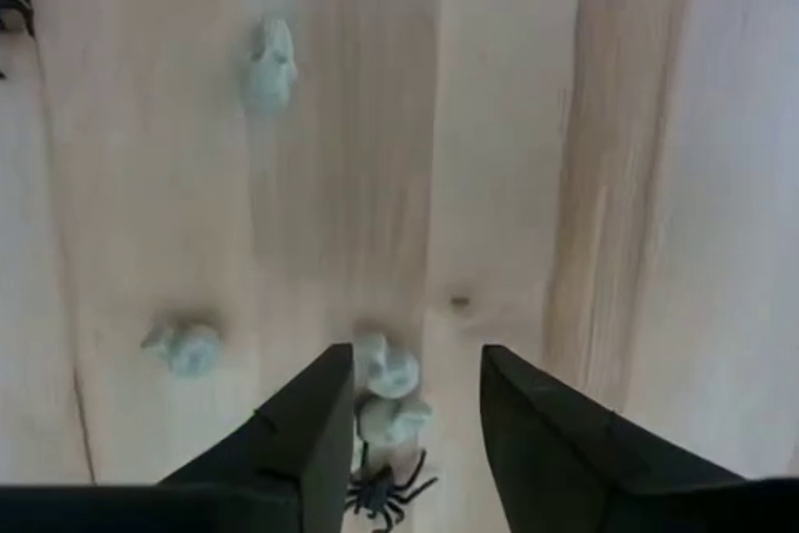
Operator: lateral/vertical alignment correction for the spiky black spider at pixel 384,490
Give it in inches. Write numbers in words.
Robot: zero inches to the left; two inches down
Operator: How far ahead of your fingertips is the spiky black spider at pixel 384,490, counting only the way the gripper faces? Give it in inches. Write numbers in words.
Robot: one inch
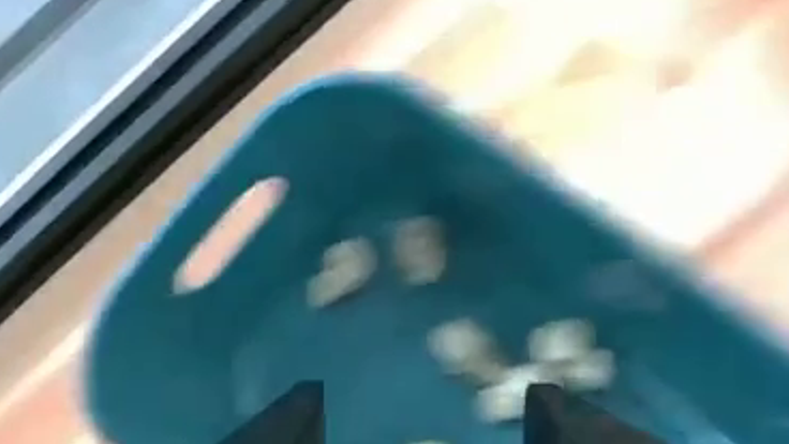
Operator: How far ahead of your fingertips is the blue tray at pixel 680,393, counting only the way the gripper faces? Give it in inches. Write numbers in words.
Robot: two inches
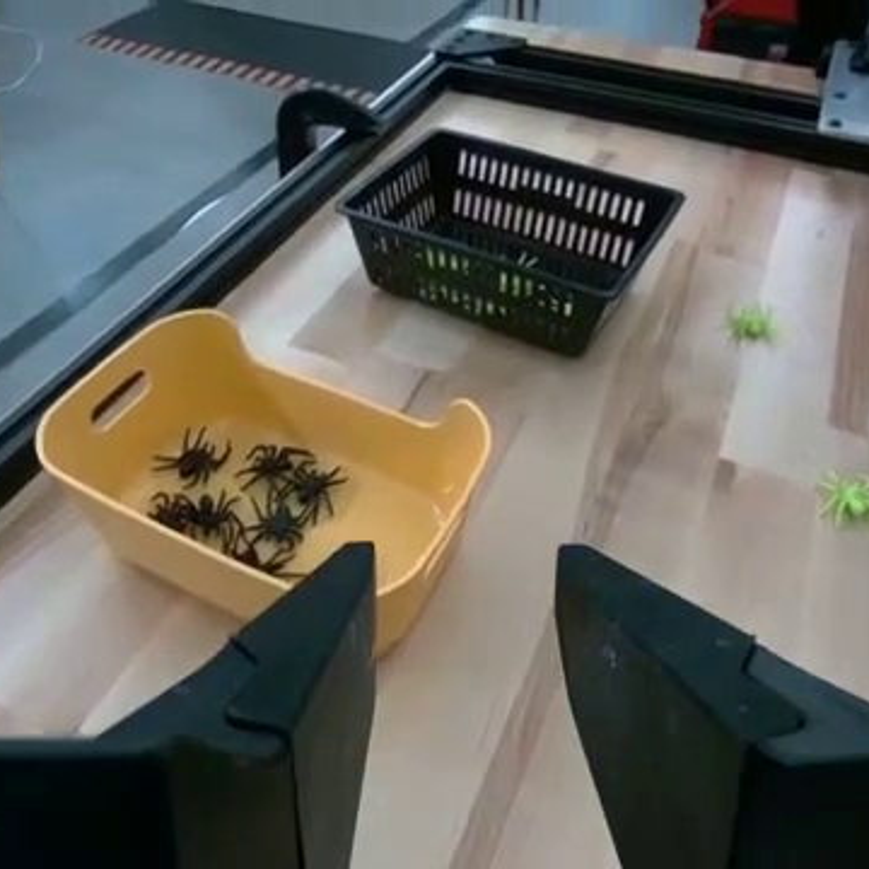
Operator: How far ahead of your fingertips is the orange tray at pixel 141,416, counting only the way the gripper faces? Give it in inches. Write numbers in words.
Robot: nine inches
